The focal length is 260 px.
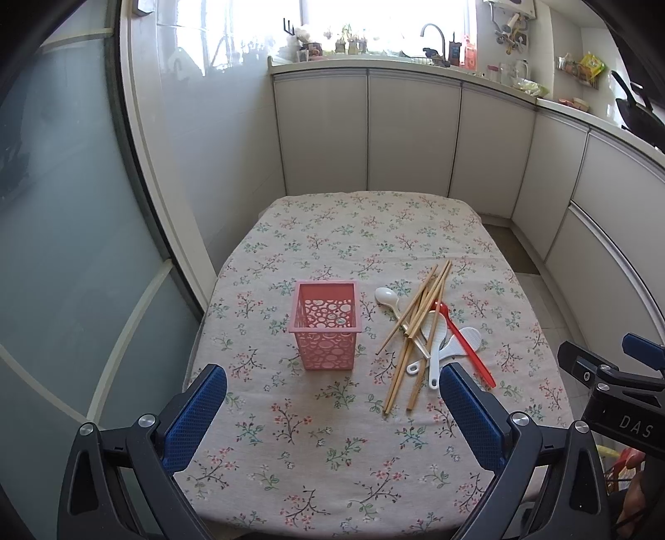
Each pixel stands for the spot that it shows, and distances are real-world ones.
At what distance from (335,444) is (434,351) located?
0.624ft

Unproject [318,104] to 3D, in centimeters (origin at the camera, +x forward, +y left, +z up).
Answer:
(86.7, 6.3, 78.9)

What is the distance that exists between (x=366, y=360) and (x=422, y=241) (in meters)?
0.326

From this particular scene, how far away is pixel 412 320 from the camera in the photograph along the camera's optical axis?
1.254 feet

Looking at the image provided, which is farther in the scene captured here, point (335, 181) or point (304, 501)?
point (335, 181)

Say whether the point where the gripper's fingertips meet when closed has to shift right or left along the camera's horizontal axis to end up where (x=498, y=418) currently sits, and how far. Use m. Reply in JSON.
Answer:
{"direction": "right", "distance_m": 0.054}

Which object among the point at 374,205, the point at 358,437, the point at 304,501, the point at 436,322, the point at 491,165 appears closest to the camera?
the point at 304,501

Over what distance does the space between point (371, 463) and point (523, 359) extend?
28.7 centimetres

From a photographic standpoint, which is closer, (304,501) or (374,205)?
(304,501)

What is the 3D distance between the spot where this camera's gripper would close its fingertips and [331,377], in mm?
216

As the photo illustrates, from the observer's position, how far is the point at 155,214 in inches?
10.61

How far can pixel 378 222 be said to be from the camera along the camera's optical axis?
23.72 inches

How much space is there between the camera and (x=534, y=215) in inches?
34.92

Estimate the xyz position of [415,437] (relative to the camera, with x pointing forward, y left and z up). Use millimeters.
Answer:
(267, -100, -178)

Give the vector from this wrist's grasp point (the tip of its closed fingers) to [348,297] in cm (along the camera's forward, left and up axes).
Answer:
(19.4, -1.9, 2.8)

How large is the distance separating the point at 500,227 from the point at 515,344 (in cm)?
112.6

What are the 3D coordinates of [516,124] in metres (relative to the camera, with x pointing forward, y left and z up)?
(0.751, -0.829, 0.760)

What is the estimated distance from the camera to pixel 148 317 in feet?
0.903

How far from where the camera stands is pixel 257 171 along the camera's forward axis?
0.850 meters

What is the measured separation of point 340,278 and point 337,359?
0.612 ft

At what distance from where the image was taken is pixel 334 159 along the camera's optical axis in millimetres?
1046

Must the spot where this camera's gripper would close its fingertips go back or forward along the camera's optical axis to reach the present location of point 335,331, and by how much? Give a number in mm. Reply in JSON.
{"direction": "forward", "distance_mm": 133}

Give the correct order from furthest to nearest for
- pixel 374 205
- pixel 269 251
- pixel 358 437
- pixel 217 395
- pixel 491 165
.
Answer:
pixel 491 165 > pixel 374 205 > pixel 269 251 > pixel 358 437 > pixel 217 395

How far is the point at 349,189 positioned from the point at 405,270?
80.3cm

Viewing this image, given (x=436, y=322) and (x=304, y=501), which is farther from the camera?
(x=436, y=322)

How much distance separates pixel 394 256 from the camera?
1.681 feet

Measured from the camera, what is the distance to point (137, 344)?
0.831 feet
